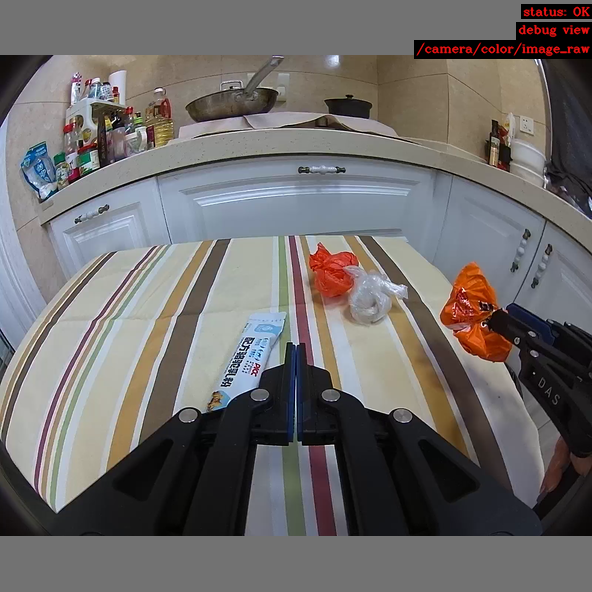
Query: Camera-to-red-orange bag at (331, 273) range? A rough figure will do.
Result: It's 26 cm away.
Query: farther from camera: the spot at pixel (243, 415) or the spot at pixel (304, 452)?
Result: My answer is the spot at pixel (304, 452).
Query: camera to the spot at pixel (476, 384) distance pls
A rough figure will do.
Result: 17 cm or so.
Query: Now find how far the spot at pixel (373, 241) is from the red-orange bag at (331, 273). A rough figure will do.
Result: About 21 cm.
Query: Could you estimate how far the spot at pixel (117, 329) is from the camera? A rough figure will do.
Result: I'd estimate 23 cm.
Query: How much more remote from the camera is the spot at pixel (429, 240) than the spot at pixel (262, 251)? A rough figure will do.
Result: 31 cm.
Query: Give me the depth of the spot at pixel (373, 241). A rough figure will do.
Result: 43 cm.
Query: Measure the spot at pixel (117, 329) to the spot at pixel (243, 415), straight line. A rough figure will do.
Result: I get 28 cm.
